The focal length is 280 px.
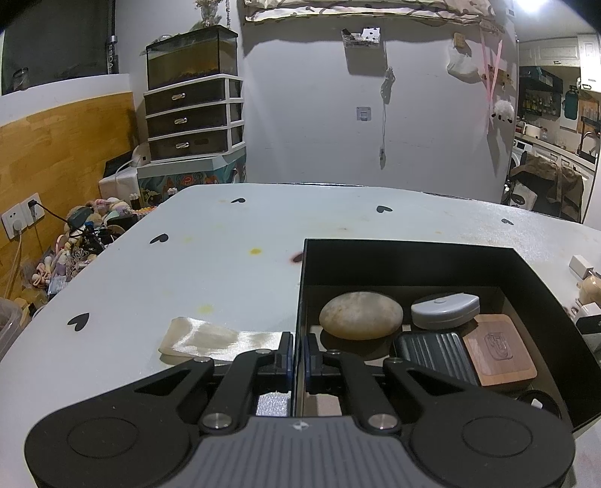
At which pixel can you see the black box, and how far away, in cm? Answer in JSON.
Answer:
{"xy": [413, 252], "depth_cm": 21.2}

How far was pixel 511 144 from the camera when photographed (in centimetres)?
82.1

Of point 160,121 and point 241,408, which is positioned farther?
point 160,121

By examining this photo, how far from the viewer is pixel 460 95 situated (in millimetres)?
773

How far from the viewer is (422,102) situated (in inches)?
32.73

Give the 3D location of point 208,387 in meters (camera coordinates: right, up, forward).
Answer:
(-0.029, -0.036, 0.082)

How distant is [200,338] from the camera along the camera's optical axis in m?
0.21

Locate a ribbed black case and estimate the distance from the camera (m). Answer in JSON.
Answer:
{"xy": [436, 357], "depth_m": 0.166}

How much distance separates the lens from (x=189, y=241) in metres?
0.36

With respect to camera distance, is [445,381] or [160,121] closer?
[445,381]

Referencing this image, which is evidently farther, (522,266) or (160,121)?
(160,121)

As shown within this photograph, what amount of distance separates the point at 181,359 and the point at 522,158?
1.29 m

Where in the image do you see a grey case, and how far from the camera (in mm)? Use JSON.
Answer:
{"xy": [445, 310], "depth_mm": 190}

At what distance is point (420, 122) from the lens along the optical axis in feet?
2.88

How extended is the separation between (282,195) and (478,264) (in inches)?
14.31

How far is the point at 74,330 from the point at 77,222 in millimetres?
654

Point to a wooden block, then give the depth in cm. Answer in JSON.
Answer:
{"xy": [498, 351], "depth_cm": 17.3}

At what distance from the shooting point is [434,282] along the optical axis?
226 mm

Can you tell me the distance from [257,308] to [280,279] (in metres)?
0.05

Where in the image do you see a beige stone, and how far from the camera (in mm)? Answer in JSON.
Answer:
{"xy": [361, 315], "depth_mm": 198}

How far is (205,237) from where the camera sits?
0.37 metres

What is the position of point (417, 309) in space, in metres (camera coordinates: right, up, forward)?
(0.093, -0.028, 0.206)
